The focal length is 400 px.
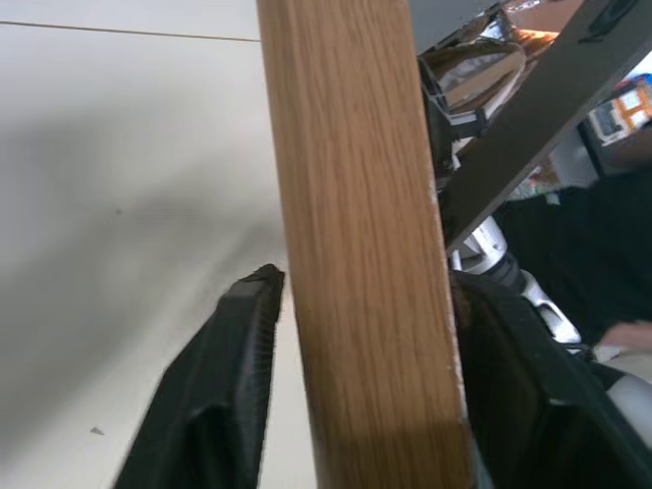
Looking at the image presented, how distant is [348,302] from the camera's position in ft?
0.254

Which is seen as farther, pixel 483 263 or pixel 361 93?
pixel 483 263

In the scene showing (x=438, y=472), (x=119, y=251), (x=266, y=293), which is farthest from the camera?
(x=119, y=251)

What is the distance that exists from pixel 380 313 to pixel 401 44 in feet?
0.192

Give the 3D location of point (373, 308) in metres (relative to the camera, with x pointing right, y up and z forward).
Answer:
(0.009, -0.012, 0.077)

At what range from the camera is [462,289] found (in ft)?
0.300

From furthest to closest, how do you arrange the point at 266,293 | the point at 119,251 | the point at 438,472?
the point at 119,251 → the point at 266,293 → the point at 438,472

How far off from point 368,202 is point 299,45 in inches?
1.54

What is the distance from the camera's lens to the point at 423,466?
70 mm

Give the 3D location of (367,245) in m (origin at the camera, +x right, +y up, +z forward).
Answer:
(0.008, 0.000, 0.079)

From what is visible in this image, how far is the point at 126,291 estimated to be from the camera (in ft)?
0.782

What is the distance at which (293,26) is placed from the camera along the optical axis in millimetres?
88

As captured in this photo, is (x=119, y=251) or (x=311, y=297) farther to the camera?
(x=119, y=251)

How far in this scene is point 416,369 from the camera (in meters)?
0.073

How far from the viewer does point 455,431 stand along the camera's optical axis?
0.071 m

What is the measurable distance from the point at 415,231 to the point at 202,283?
0.233 metres

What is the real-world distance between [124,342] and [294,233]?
0.189 m

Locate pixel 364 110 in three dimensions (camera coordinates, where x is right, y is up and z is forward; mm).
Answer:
(8, 29, 85)

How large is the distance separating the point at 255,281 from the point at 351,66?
55mm

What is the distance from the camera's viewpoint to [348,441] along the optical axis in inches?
2.87

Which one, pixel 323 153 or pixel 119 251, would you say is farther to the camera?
pixel 119 251

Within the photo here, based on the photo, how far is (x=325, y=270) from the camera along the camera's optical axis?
3.14 inches

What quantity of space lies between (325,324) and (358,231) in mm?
19
